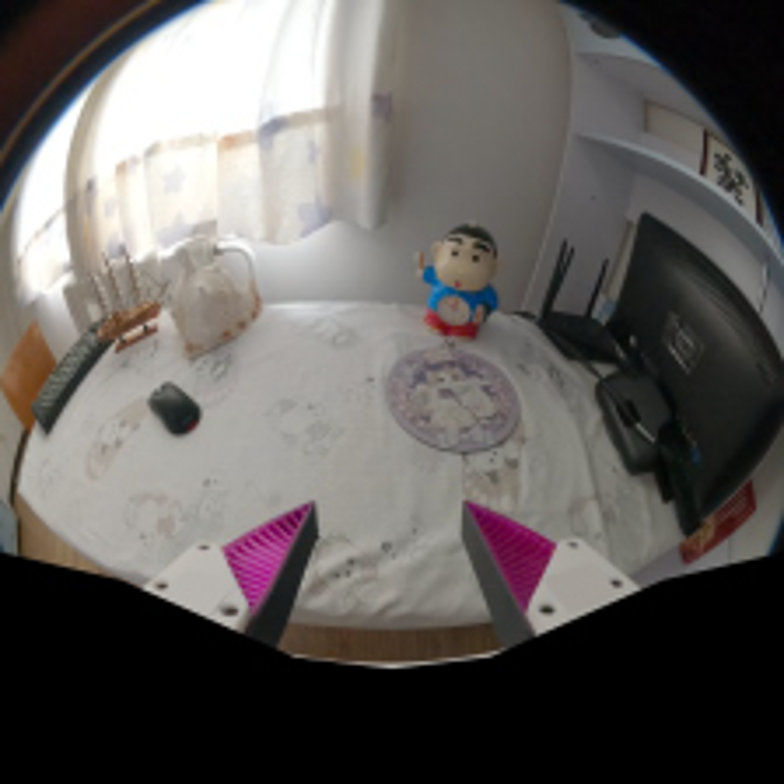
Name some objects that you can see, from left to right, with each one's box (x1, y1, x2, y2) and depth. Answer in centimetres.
- black computer mouse: [147, 382, 200, 434]; 38.7 cm
- white cloth-covered pitcher: [168, 238, 262, 357]; 46.9 cm
- round purple placemat: [385, 346, 518, 452]; 49.4 cm
- cartoon boy figurine: [416, 224, 500, 340]; 53.2 cm

